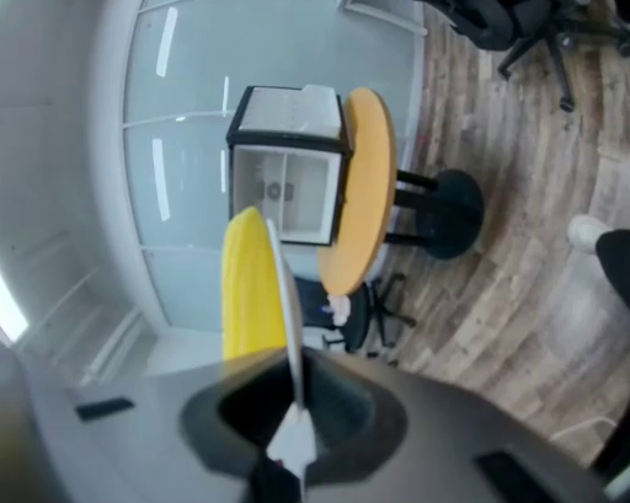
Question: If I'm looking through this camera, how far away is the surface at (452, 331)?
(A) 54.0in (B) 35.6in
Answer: B

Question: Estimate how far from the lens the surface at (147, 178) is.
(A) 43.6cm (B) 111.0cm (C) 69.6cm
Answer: B

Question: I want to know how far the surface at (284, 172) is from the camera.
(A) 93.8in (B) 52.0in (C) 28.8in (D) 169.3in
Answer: C

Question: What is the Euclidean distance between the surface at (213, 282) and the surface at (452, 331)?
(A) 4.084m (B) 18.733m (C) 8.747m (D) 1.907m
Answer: D

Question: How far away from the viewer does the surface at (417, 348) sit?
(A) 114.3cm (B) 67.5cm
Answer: A

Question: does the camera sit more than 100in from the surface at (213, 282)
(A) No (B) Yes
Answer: A

